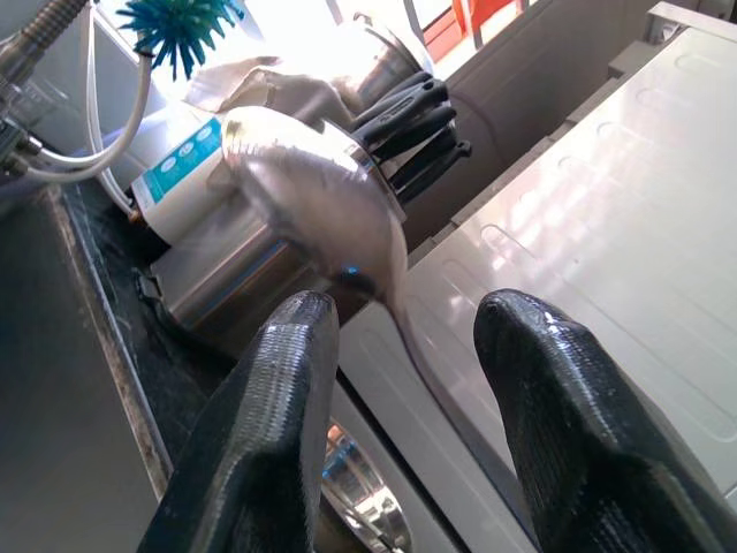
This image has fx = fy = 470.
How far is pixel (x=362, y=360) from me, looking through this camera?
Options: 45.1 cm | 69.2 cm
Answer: 69.2 cm
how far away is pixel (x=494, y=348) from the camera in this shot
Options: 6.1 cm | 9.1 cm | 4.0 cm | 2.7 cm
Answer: 9.1 cm
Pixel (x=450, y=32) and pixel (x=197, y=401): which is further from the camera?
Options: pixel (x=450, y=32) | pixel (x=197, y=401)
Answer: pixel (x=450, y=32)
